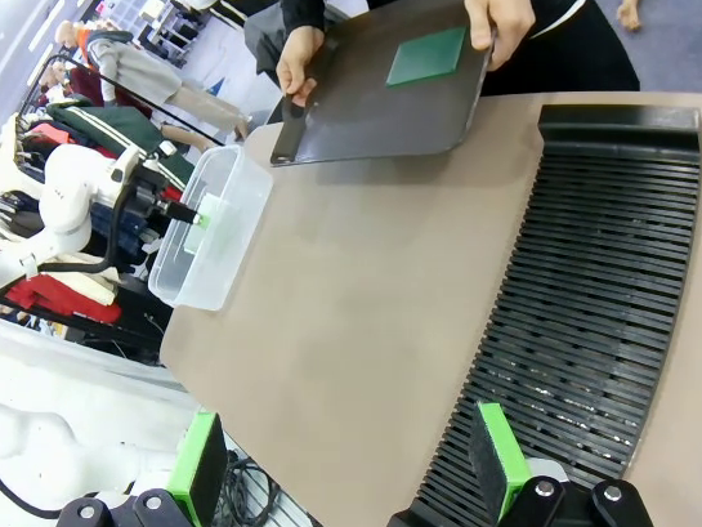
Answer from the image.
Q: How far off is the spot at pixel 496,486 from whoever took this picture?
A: 10.4 cm
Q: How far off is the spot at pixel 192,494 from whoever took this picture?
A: 9.9 cm
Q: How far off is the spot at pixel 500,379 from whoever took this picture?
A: 41.7 cm
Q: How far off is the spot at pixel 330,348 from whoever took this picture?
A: 62.7 cm
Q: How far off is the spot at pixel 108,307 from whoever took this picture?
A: 199.5 cm
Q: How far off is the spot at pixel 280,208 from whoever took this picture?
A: 86.2 cm
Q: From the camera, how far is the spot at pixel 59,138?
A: 156.5 cm
